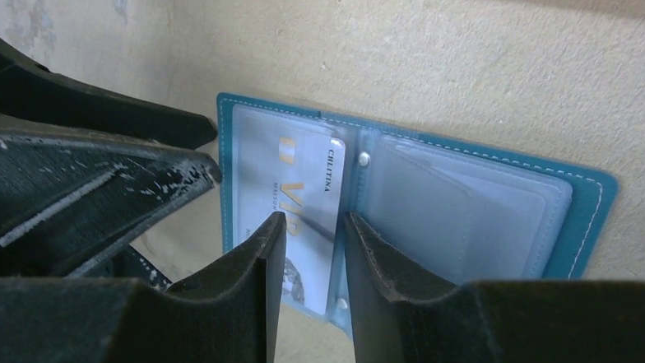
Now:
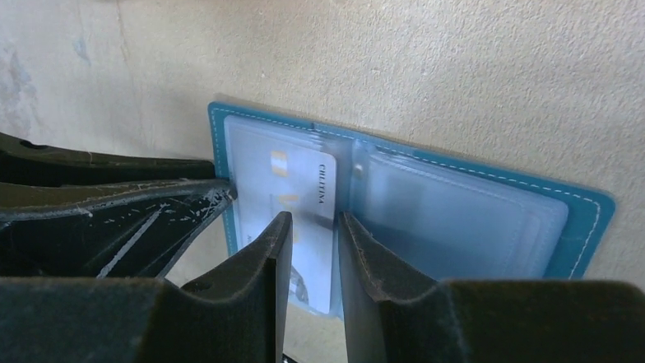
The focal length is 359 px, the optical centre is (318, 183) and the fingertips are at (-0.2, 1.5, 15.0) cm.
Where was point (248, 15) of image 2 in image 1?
[325, 1]
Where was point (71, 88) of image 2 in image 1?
[98, 44]
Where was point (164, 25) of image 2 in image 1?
out of view
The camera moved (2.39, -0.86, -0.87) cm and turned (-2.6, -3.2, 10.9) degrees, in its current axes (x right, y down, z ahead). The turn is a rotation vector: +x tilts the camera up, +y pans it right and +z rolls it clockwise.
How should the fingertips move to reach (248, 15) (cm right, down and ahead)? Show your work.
Match in image 1: (325, 1)
Lens distortion: small
Corrected for the turn = (325, 1) rotated by (2.6, 3.2, -10.9) degrees = (308, -20)
Disparity in x = 308 − 248 = 60 px
Pixels from centre = 308 − 318 = -10 px
Depth = (focal length × move right − pixels from centre × move ahead) ÷ disparity = (359 × 2.39 − (-10) × (-0.87)) ÷ 60 = (858.01 − 8.7) ÷ 60 = 849.31 ÷ 60 = 14.2 cm
Right of the camera = (x − centre x) × depth ÷ focal length = (248 − 318) × 14.2 ÷ 359 = -2.8 cm
Down from the camera = (y − centre y) × depth ÷ focal length = (15 − 183) × 14.2 ÷ 359 = -6.6 cm
From the fingertips = (right, down, depth) − fingertips = (-2.8, -6.6, 14.2) − (-0.2, 1.5, 15.0) = (-2.6, -8.1, -0.8) cm
Between the fingers? no
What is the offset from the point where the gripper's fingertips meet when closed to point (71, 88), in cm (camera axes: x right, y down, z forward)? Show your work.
Match in image 1: (98, 44)
Lens distortion: small
Corrected for the turn = (98, 44) rotated by (2.6, 3.2, -10.9) degrees = (98, 72)
Disparity in x = 98 − 71 = 27 px
Pixels from centre = 98 − 318 = -220 px
Depth = (focal length × move right − pixels from centre × move ahead) ÷ disparity = (359 × 2.39 − (-220) × (-0.87)) ÷ 27 = (858.01 − 191.4) ÷ 27 = 666.61 ÷ 27 = 24.7 cm
Right of the camera ≈ -17.2 cm
Down from the camera ≈ -6.6 cm
From the fingertips = (right, down, depth) − fingertips = (-17.2, -6.6, 24.7) − (-0.2, 1.5, 15.0) = (-17.0, -8.1, 9.7) cm
Between the fingers? no
